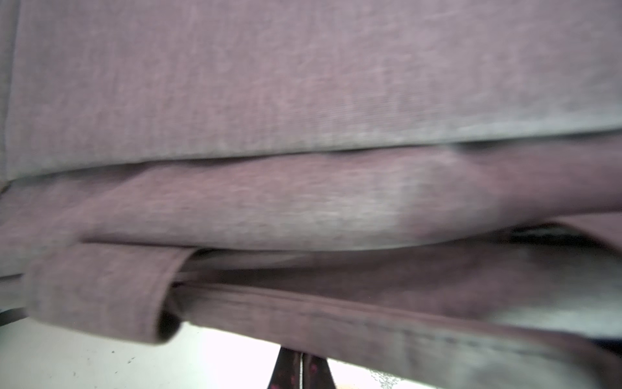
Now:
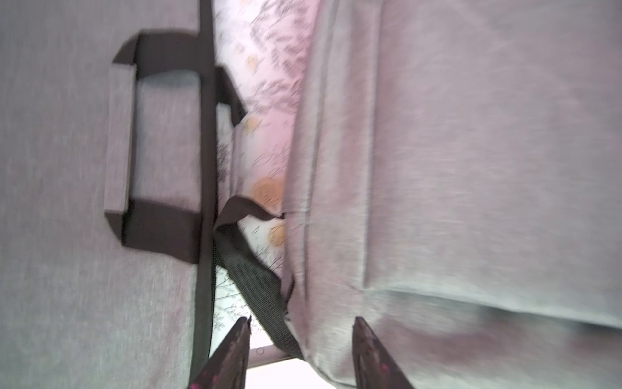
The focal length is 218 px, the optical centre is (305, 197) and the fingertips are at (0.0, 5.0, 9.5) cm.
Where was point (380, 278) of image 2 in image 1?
[9, 161]
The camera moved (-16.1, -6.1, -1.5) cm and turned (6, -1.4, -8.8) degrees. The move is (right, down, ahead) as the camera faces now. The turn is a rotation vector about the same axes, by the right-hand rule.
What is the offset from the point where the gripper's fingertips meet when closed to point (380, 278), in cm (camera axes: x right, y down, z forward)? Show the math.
Same point in image 1: (9, 161)
Lens distortion: small
With the camera's turn undone = (9, 161) rotated by (-6, 1.4, 8.8) degrees = (36, 143)
Disparity in x = 36 - 380 = -344 px
Pixels from centre = 36 - 305 = -269 px
Depth = (focal length · move right - pixels from centre · move ahead) / disparity = (218 · (-16.1) - (-269) · (-1.5)) / (-344) = (-3509.8 - 403.5) / (-344) = -3913.3 / (-344) = 11.4 cm
Right of the camera ≈ 3.9 cm
Down from the camera ≈ 4.0 cm
From the fingertips = (right, down, depth) - fingertips = (3.9, 4.0, 11.4) - (0.0, 5.0, 9.5) = (3.9, -1.0, 1.9) cm
Between the fingers? no
